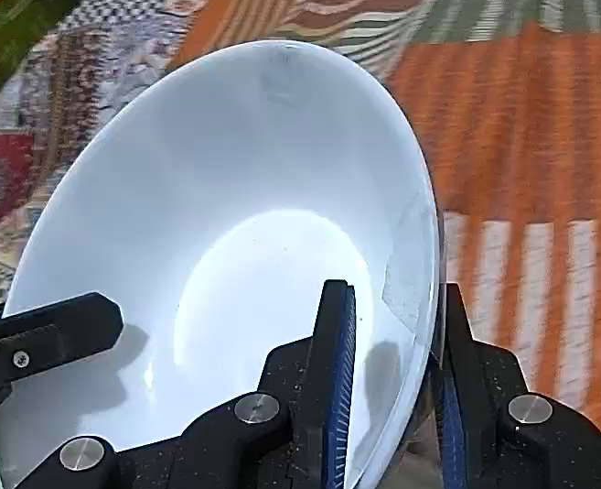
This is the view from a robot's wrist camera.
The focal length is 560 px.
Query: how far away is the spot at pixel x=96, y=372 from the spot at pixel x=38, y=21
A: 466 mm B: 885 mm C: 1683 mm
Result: C
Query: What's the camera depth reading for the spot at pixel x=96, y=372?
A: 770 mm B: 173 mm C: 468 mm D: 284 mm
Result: B
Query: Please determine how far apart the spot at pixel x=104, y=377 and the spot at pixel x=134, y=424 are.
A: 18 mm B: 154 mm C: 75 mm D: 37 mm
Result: A
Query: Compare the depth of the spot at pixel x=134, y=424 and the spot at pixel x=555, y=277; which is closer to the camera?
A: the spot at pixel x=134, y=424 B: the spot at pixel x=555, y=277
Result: A
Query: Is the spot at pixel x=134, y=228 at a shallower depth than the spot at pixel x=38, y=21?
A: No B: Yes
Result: B
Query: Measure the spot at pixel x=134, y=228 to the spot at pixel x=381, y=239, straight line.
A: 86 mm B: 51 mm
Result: A
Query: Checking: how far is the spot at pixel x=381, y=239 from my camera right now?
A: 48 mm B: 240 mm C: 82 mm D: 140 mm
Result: D
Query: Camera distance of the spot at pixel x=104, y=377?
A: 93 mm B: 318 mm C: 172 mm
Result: C
